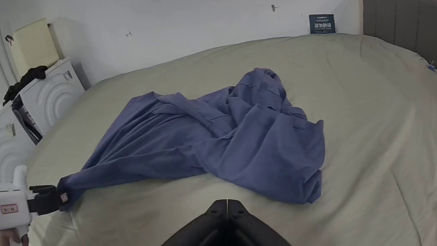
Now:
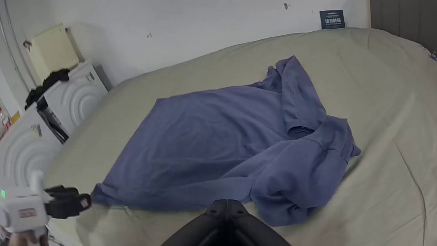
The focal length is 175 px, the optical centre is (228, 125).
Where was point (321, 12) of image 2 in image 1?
[310, 16]
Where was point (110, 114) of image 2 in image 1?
[80, 116]
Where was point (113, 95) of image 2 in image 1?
[91, 94]
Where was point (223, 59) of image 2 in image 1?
[201, 62]
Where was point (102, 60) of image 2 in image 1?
[82, 58]
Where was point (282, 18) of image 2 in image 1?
[269, 21]
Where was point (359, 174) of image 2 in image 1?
[347, 215]
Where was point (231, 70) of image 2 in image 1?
[206, 74]
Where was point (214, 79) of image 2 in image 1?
[186, 84]
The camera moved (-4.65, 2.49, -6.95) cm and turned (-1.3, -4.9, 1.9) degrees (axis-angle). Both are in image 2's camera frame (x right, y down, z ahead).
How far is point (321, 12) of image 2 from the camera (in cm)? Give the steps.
Same point in image 1: (310, 16)
Lens distortion: too large to triangulate
Depth by eye ≈ 88.4 cm
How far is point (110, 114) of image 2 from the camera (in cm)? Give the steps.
Same point in image 1: (80, 116)
Lens distortion: too large to triangulate
Depth by eye ≈ 79.1 cm
